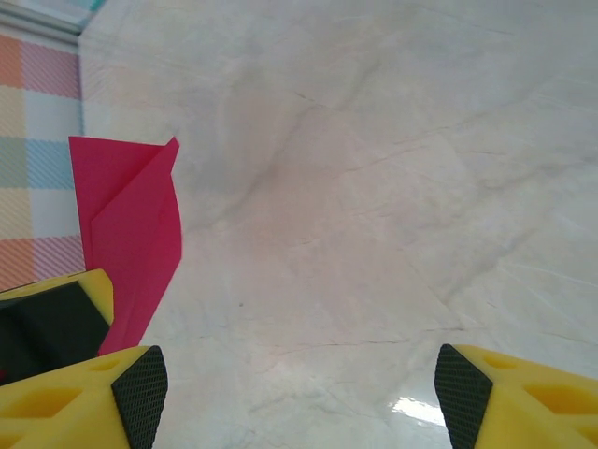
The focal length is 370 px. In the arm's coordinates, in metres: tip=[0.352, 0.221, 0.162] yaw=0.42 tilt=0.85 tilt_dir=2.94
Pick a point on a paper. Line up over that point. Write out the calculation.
Paper: at (127, 224)
Where the gripper would land: (484, 285)
Error right in the image ≈ -0.204 m
Error up in the image ≈ 0.036 m
Image right, in the arm's axes = (cos(yaw), sin(yaw)) = (cos(0.42), sin(0.42)) = (0.913, 0.408)
Image up, in the arm's axes = (-sin(yaw), cos(yaw)) = (-0.408, 0.913)
Move = error right * image right + error up * image up = -0.204 * (0.913, 0.408) + 0.036 * (-0.408, 0.913) = (-0.201, -0.050) m
Target = tip + move = (0.352, 0.221) + (-0.201, -0.050) = (0.151, 0.171) m
Length of the move = sqrt((-0.201)^2 + (-0.050)^2) = 0.207 m
Already lined up (within 0.02 m)? 0.207 >= 0.02, so no
